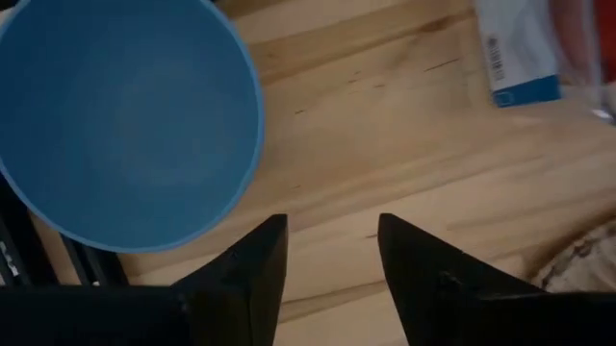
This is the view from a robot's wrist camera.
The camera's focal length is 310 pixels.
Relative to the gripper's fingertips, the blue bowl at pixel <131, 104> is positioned 0.13 meters to the left, 0.03 meters up and 0.12 meters forward.
